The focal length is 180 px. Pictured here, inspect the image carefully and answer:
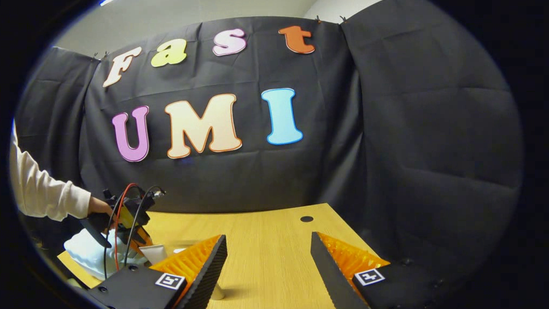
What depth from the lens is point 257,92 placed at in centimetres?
84.8

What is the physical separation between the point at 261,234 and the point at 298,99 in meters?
0.75

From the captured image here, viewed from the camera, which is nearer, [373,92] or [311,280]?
[311,280]

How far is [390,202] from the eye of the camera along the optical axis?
737 millimetres

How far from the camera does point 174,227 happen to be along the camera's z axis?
64.8 cm

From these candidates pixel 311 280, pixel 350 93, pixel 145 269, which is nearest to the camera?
pixel 145 269

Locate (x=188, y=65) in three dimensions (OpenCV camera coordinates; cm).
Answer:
(-50.6, -61.3, 81.1)

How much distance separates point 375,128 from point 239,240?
0.91 metres

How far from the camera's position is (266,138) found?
2.705ft

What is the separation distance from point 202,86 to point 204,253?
3.062ft

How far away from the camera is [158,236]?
552 millimetres

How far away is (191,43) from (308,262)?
142.4 cm

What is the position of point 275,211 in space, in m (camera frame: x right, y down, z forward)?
(0.006, 0.323, 0.816)

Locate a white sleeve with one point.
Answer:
(42,191)

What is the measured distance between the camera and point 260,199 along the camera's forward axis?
2.736 ft

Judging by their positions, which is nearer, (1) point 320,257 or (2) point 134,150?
(1) point 320,257

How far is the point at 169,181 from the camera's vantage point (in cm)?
76.1

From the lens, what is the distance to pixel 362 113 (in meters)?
0.92

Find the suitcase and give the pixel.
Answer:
(85, 253)
